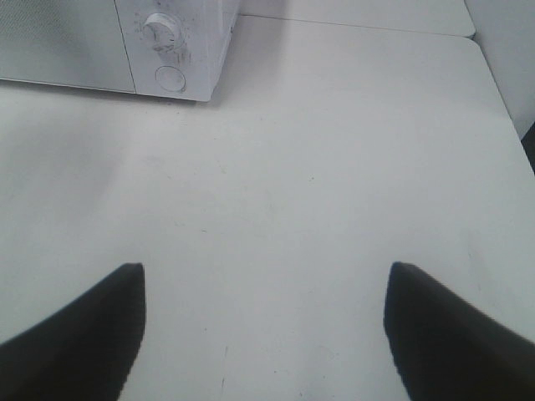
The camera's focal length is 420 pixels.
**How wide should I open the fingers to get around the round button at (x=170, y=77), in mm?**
35 mm

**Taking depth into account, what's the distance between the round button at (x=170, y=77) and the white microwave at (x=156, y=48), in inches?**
2.0 in

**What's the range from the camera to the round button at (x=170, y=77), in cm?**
49.3 cm

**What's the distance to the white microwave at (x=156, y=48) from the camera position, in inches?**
17.5 in

